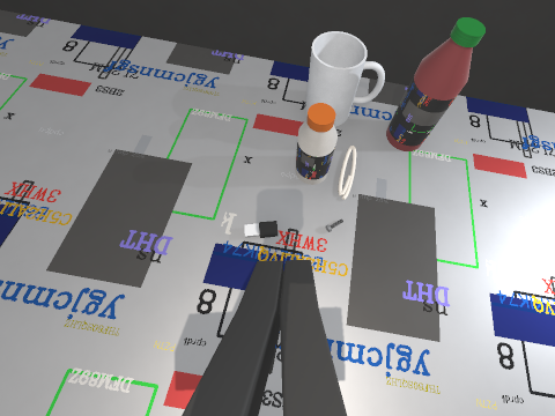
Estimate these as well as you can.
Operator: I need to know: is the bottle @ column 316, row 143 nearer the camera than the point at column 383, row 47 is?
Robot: Yes
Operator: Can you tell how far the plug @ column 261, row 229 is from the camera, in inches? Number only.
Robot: 14.5
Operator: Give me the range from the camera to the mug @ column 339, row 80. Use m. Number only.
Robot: 0.353
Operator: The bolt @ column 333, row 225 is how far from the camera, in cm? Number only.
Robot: 37.4
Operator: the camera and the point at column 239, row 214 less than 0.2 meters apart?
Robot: No
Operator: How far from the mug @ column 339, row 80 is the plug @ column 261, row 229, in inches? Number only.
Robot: 8.3
